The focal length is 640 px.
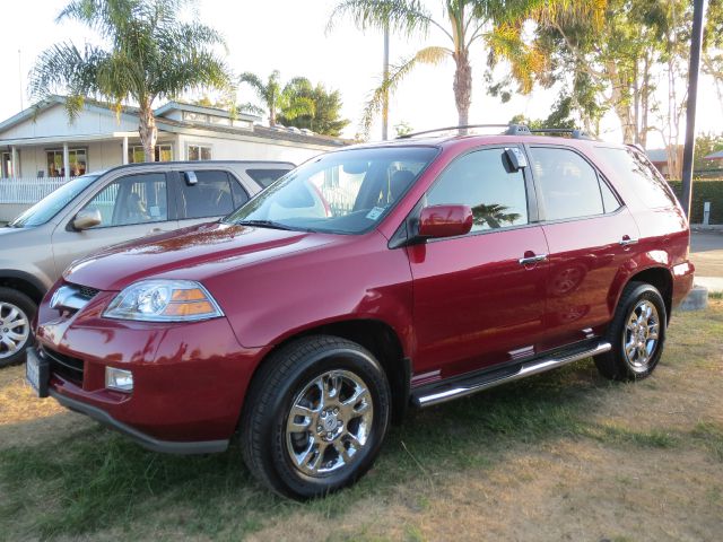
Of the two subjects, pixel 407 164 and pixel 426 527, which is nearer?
pixel 426 527

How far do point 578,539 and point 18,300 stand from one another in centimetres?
477

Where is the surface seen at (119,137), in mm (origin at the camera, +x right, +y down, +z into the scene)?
(-8574, -4737, 22594)

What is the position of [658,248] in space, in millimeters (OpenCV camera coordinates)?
(2244, -167, 4832)

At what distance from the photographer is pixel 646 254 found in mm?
4707

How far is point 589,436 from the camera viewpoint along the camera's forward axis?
152 inches

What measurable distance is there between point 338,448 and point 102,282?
4.61ft

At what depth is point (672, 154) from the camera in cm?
3575

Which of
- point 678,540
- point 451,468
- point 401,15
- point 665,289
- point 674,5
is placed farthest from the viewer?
point 674,5

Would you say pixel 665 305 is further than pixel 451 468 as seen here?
Yes

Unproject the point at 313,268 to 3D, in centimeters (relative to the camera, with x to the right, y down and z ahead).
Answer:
(-23, -1, 304)

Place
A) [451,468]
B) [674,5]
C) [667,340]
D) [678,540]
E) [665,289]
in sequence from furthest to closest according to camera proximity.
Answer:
1. [674,5]
2. [667,340]
3. [665,289]
4. [451,468]
5. [678,540]

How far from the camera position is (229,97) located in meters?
18.9

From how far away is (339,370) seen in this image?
3.07 m

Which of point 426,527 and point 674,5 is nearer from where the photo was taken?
point 426,527

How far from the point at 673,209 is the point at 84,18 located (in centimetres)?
1576

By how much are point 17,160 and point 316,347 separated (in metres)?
28.7

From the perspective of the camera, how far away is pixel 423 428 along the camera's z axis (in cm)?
399

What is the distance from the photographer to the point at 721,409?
4352 millimetres

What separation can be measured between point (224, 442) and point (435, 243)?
1.49 metres

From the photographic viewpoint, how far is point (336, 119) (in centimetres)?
5850

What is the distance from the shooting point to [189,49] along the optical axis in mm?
17125

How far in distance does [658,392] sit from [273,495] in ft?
10.0
